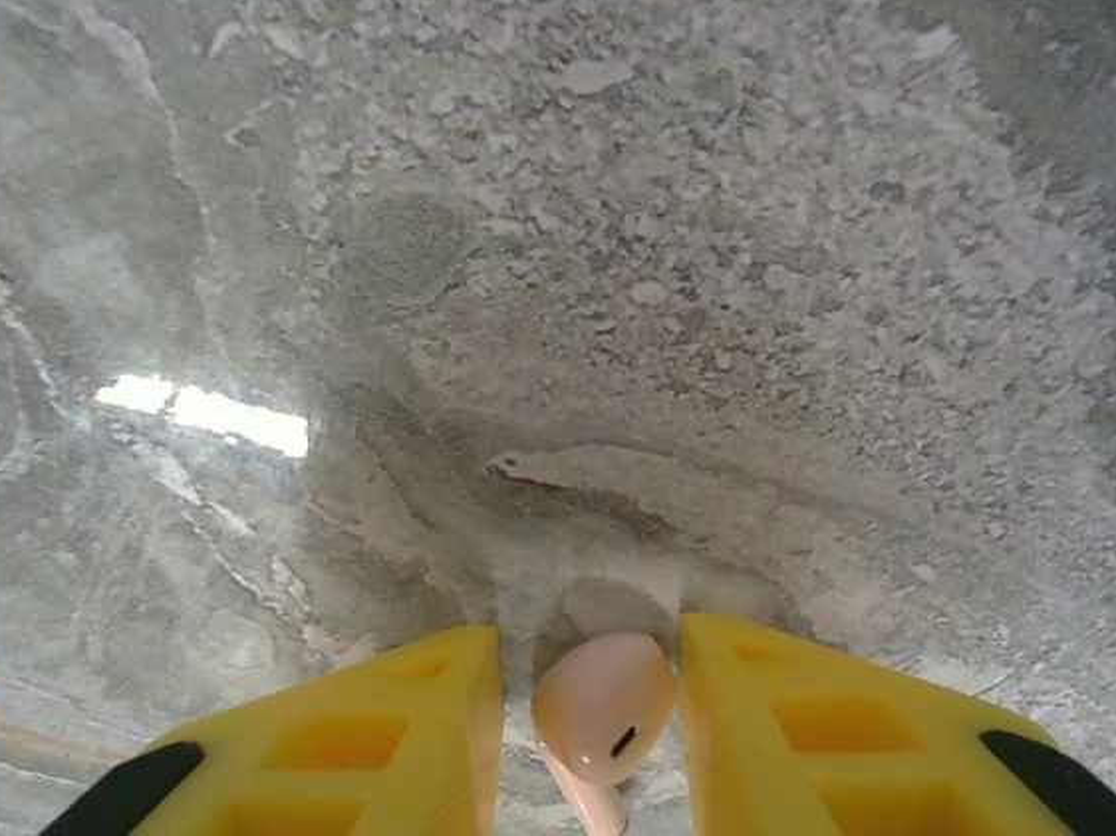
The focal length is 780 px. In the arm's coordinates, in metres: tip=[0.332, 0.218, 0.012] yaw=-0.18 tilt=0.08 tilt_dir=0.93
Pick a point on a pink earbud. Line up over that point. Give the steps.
Pink earbud: pixel (606, 697)
Going straight down, the gripper lands at: (589, 653)
Gap right in the image ≈ 0.001 m
Gap up in the image ≈ -0.001 m
Image right, in the arm's axes = (cos(yaw), sin(yaw)) = (cos(-0.18), sin(-0.18)) = (0.984, -0.179)
Image up, in the arm's axes = (-sin(yaw), cos(yaw)) = (0.179, 0.984)
Move = gap right × image right + gap up × image up = 0.001 × (0.984, -0.179) + (-0.001) × (0.179, 0.984) = (0.001, -0.001) m
Target = tip + move = (0.332, 0.218) + (0.001, -0.001) = (0.333, 0.217) m
Distance to move = √(0.001² + (-0.001)²) = 0.001 m
Lined up to begin with (within 0.02 m)? 0.001 < 0.02, so yes
